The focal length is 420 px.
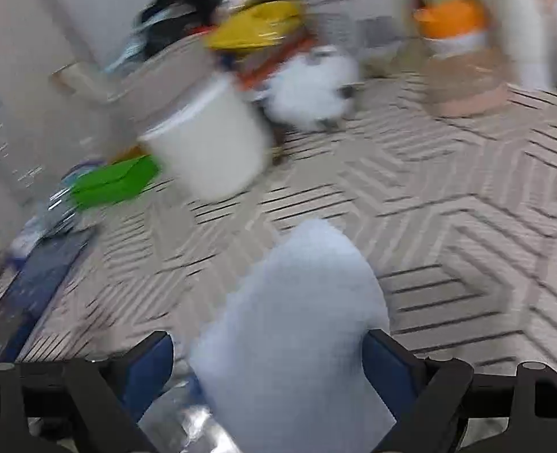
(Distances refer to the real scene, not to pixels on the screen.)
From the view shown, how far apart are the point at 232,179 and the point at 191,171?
3.7cm

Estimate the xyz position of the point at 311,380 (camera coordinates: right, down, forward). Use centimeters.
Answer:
(1.1, 5.0, 13.2)

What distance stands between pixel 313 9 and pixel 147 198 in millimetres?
284

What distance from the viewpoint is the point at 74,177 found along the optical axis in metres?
0.650

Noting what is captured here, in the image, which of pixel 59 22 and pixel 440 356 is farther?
pixel 59 22

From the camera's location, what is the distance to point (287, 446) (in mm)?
130

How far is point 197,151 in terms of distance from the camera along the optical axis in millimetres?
349

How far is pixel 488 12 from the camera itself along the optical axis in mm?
335

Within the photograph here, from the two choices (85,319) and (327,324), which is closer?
(327,324)

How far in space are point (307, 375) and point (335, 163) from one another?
0.239 metres

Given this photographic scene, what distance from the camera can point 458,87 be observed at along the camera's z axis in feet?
0.982

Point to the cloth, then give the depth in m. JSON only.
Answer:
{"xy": [302, 303], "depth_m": 0.139}

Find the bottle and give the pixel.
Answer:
[193,424]

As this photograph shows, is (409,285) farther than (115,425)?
Yes

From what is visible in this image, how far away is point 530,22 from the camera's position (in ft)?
0.844

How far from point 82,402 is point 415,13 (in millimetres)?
419

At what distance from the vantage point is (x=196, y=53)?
312mm

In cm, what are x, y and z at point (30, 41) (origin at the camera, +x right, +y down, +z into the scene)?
(-64.7, -49.7, 91.7)

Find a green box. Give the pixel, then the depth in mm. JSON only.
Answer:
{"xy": [112, 182], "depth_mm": 504}

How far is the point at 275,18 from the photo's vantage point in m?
0.451
